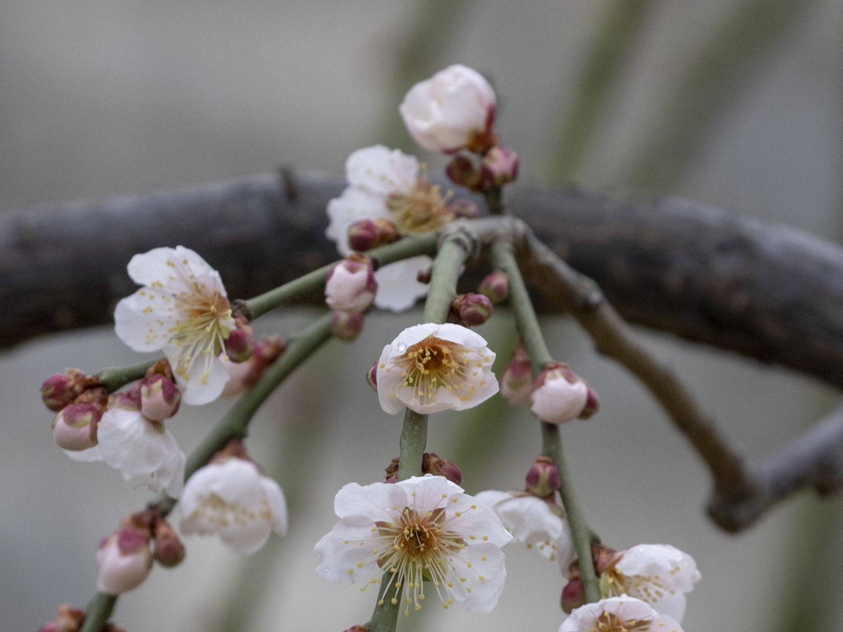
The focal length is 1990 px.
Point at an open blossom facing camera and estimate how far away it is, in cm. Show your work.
Position in the image: (416, 543)
Endpoints: (332, 528), (503, 558)
Size in the image = √((503 − 332)² + (558 − 528)²) = 174 px
Actual size ≈ 2.2 cm
Distance = focal length × actual size / size in the image = 1990 × 2.2 / 174 = 25.2 cm
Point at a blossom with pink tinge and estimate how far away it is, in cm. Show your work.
Position in the image: (451, 110)
Endpoints: (401, 116), (496, 104)
Size in the image = √((496 − 401)² + (116 − 104)²) = 96 px
Actual size ≈ 1.4 cm
Distance = focal length × actual size / size in the image = 1990 × 1.4 / 96 = 29.0 cm
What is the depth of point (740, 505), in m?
0.381
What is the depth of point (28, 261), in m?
0.357
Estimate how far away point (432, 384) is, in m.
0.248
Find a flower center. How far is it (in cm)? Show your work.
Position in the image: (416, 554)
Endpoints: (406, 609), (436, 507)
Size in the image = √((436 − 406)² + (609 − 507)²) = 106 px
Actual size ≈ 1.4 cm
Distance = focal length × actual size / size in the image = 1990 × 1.4 / 106 = 26.3 cm
